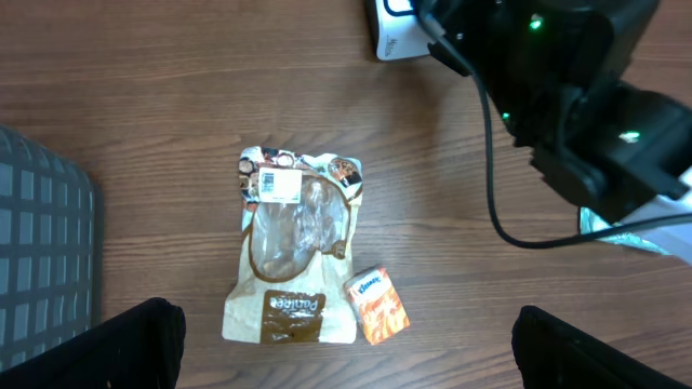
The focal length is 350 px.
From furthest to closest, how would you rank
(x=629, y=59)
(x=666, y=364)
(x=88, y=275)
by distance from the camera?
(x=666, y=364)
(x=88, y=275)
(x=629, y=59)

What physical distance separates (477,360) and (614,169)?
0.983ft

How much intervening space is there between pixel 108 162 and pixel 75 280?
14.9 centimetres

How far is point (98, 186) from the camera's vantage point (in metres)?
0.417

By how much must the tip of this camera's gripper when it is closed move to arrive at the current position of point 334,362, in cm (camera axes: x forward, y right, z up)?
(32.3, -1.6, -16.6)

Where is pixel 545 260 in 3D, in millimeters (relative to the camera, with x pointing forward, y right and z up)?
(456, 257, -85)

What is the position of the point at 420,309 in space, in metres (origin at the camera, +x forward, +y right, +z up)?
(0.434, 0.088, -0.141)

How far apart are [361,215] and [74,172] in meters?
0.316

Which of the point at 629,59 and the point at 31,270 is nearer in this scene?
the point at 629,59

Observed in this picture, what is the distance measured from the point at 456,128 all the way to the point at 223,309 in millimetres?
376

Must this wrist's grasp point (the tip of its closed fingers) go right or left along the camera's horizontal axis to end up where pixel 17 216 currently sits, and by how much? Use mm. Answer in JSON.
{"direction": "left", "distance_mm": 259}

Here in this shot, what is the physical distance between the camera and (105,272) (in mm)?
411

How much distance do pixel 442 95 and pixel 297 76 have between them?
0.197 metres

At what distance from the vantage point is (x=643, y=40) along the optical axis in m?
0.514

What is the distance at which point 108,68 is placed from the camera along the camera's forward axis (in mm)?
445

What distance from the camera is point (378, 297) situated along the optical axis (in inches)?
15.72

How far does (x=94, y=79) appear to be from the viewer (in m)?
0.442

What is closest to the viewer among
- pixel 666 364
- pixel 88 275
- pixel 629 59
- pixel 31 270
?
pixel 629 59

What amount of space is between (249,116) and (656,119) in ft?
1.321

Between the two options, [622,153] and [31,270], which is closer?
[622,153]

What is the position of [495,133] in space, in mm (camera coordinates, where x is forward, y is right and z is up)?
(475, 199, 84)

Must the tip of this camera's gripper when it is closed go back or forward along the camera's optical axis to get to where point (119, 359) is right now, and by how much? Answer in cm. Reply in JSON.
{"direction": "back", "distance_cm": 2.1}

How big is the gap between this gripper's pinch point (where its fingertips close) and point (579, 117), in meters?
0.235

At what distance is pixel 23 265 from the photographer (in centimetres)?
27.7

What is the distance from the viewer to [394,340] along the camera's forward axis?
427 millimetres

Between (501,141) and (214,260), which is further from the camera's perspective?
(501,141)

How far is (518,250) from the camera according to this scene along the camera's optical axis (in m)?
0.455
